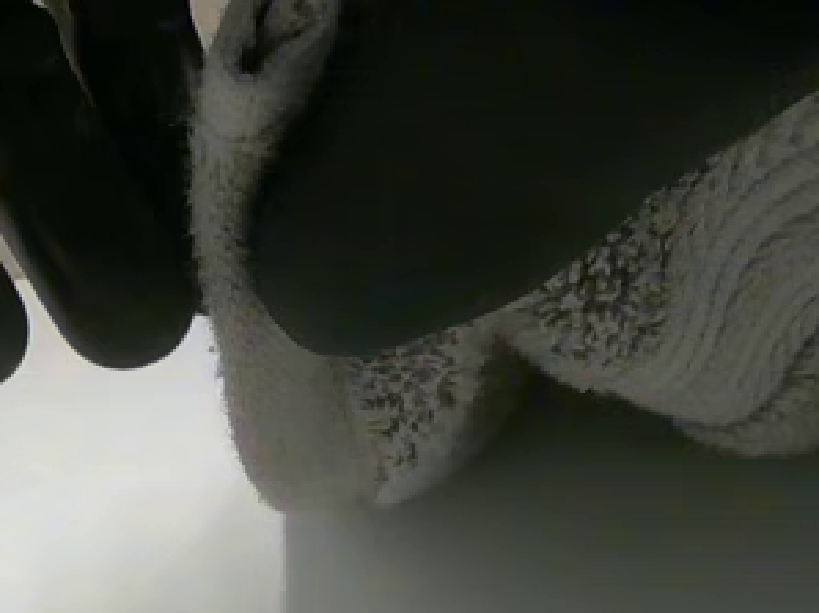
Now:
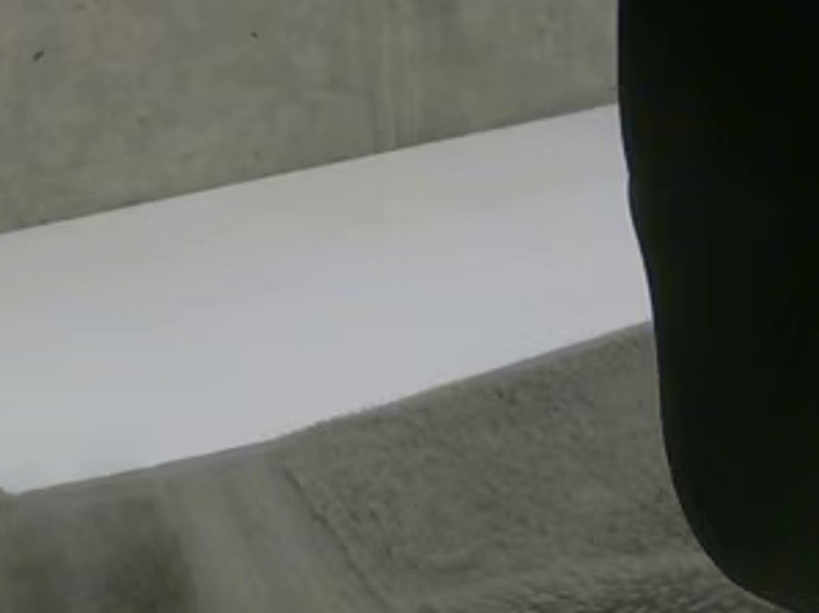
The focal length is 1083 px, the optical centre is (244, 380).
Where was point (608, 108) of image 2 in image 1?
out of view
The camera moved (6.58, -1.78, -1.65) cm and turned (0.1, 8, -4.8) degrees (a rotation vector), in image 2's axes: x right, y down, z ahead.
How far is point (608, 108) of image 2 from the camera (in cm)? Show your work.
Same point in image 1: out of view, so can't triangulate
Depth ≈ 71.5 cm
